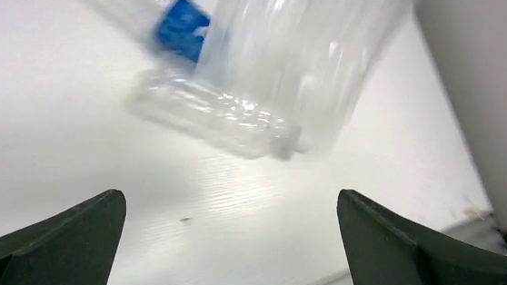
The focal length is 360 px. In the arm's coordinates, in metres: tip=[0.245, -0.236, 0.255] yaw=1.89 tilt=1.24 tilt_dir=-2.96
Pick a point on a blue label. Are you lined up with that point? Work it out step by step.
Blue label: at (179, 26)
Where the gripper would land if it went straight down: (145, 247)
Offset right in the picture ~ 0.009 m
Offset up in the picture ~ 0.245 m
Picture right, in the arm's axes = (cos(yaw), sin(yaw)) = (cos(1.89), sin(1.89)) = (-0.314, 0.949)
Picture up, in the arm's axes = (-sin(yaw), cos(yaw)) = (-0.949, -0.314)
Move = offset right * picture right + offset up * picture up = 0.009 * (-0.314, 0.949) + 0.245 * (-0.949, -0.314) = (-0.235, -0.068) m
Goal = tip + move = (0.245, -0.236) + (-0.235, -0.068) = (0.010, -0.304) m
Distance to move = sqrt((-0.235)**2 + (-0.068)**2) = 0.245 m
Lined up (within 0.02 m)? 0.245 >= 0.02, so no
